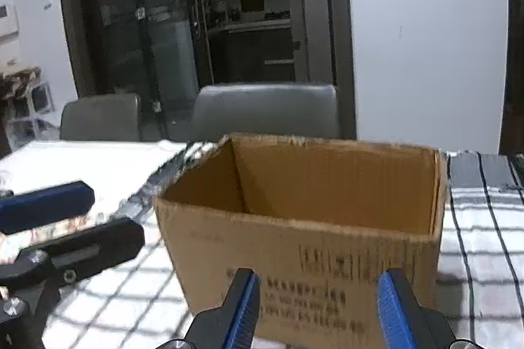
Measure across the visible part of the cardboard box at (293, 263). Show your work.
True size ≈ 20.5 cm
Edge pixels: (285, 342), (307, 139)
Size in pixels = √((307 - 285)² + (342 - 139)²) = 204 px
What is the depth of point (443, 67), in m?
1.349
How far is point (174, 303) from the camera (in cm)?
39.8
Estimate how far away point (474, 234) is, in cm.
47.2
